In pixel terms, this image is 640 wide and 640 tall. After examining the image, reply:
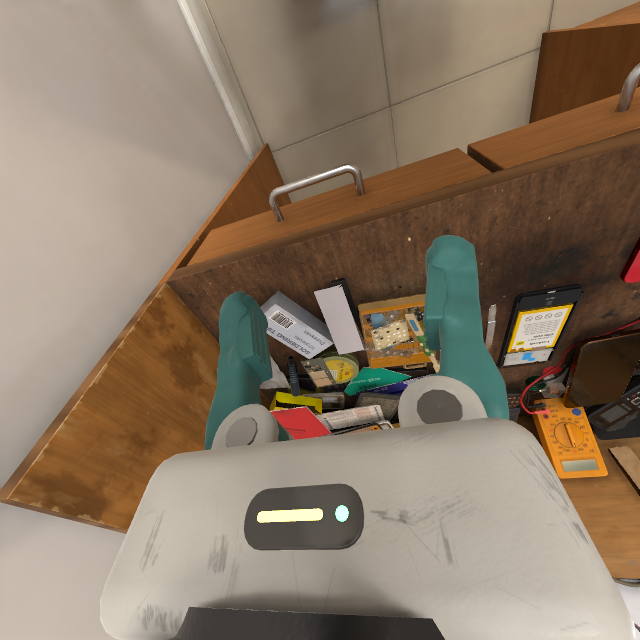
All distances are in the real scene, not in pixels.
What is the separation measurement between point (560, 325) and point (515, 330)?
0.054m

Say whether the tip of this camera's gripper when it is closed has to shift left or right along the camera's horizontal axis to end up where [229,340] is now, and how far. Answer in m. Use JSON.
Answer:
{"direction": "left", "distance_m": 0.043}

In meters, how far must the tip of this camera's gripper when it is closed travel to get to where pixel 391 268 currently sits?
0.218

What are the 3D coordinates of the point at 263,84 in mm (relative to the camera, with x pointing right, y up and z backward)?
(-162, 676, -796)

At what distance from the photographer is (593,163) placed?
0.792 feet

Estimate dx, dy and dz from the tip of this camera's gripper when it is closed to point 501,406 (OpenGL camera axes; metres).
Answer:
(0.031, -0.034, 0.062)

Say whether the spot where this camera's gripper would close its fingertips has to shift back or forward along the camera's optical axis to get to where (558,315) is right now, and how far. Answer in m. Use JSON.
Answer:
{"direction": "forward", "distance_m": 0.231}

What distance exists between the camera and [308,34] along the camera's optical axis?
2.374ft

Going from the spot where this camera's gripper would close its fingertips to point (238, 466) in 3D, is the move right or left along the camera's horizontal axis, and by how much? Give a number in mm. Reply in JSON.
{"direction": "left", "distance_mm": 23}

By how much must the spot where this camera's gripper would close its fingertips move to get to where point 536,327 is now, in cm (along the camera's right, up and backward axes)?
(28.0, -2.5, -24.7)

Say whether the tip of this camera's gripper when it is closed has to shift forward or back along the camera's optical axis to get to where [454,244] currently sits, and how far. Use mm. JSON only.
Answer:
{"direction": "back", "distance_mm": 26}

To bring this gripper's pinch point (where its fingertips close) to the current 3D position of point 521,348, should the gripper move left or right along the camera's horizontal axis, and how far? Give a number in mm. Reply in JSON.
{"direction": "right", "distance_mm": 282}

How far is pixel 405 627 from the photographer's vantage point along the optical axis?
0.099 feet

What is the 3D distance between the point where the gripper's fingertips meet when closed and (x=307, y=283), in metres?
0.221

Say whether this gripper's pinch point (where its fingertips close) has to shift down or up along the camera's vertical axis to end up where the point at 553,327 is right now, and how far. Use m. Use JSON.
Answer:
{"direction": "down", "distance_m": 0.025}

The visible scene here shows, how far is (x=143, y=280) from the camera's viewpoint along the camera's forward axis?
0.375m

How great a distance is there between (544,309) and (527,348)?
3.00 inches

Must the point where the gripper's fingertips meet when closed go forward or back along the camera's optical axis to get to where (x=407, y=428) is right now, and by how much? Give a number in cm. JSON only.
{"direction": "back", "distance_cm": 7.4}

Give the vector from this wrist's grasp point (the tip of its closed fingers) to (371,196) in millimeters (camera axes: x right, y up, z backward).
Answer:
(54, 132, -208)
